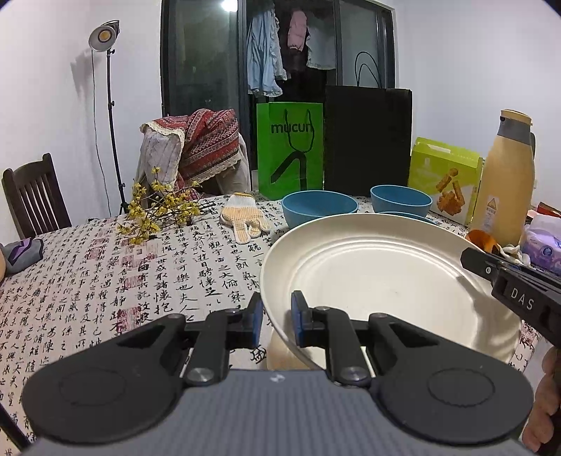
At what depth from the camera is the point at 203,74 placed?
5.959 feet

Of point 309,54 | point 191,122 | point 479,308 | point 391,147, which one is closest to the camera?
point 479,308

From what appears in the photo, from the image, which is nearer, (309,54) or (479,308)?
(479,308)

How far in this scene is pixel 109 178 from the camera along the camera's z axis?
156.9 centimetres

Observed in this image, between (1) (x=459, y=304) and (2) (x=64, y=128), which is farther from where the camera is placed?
(2) (x=64, y=128)

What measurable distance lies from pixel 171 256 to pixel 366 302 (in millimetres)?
402

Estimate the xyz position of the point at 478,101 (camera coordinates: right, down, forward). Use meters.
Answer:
(1.936, -1.280, 1.734)

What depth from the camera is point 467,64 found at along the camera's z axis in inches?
66.42

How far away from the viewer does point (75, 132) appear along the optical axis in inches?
48.89

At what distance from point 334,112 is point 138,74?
1.62 meters

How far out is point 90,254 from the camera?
0.48 meters

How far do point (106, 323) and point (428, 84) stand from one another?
10.722 ft

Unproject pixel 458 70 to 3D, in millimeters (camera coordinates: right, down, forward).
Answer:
(1842, -1675, 1819)

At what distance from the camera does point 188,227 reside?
0.59m

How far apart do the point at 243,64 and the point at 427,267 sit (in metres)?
2.23

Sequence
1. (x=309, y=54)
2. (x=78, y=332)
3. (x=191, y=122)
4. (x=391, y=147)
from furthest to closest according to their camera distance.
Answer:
(x=309, y=54), (x=191, y=122), (x=391, y=147), (x=78, y=332)

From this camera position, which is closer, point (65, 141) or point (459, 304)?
point (459, 304)

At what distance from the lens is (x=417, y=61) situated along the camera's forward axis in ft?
7.35

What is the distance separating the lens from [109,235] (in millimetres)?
568

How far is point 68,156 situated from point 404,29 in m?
3.49

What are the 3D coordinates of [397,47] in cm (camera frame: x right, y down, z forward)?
(136.8, -215.3, 223.3)

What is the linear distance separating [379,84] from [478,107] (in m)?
1.16

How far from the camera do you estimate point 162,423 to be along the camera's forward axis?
0.127ft
